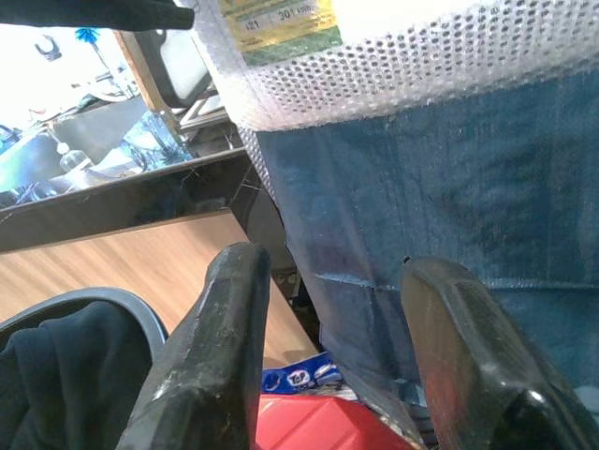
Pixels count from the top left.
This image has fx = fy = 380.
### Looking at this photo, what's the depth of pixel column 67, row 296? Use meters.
0.267 meters

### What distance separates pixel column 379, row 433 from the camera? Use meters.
0.395 meters

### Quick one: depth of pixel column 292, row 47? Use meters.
0.279 meters

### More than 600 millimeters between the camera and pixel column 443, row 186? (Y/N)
N

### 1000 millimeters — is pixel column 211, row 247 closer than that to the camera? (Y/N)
Y

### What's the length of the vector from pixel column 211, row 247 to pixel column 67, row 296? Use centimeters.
39.2 centimeters

